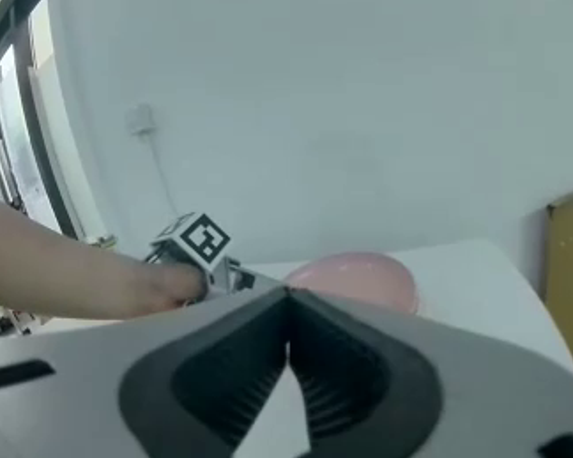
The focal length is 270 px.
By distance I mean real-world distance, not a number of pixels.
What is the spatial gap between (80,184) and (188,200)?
3.810ft

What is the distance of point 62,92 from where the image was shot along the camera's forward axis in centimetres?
76.3

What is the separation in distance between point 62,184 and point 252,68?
5.515ft

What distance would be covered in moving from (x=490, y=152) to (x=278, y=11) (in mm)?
628

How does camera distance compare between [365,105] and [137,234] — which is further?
[137,234]

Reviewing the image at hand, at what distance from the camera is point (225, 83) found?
2.036ft

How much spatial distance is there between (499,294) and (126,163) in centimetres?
105.1

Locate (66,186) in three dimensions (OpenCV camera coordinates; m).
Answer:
(-1.472, -0.201, 1.496)

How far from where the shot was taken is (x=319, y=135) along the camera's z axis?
619 mm

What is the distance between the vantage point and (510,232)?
59.4 cm

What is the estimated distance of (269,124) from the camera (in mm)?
640

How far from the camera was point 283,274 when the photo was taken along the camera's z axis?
644mm

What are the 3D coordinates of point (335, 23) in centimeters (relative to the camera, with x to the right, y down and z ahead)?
(11.4, -46.4, 48.7)

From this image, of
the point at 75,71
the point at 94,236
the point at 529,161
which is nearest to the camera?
the point at 529,161

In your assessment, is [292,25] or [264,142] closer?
[292,25]

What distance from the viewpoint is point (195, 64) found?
616 mm

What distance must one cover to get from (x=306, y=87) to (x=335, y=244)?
0.423m

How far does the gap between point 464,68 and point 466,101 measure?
7.9 cm

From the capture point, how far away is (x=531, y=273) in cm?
62.1

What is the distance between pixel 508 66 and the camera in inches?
16.76

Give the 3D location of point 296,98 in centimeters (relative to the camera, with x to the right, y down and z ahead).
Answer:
(2.3, -31.5, 59.2)

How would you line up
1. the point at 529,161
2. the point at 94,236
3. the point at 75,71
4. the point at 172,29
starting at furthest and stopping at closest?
the point at 94,236 > the point at 75,71 > the point at 172,29 > the point at 529,161

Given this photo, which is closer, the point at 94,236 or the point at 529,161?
the point at 529,161
